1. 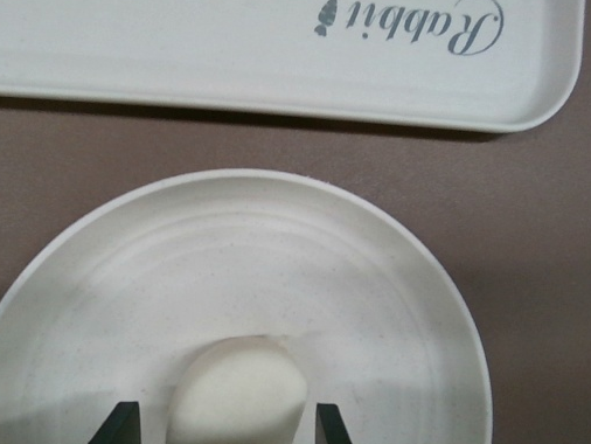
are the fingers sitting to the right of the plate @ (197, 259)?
Yes.
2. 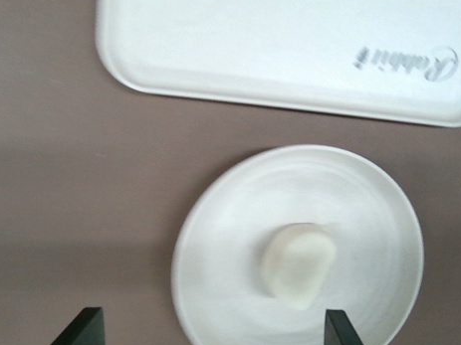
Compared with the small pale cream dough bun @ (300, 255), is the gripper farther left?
Yes.
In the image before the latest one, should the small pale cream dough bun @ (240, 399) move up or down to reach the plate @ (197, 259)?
Up.
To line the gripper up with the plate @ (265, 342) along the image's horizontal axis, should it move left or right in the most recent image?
Right.
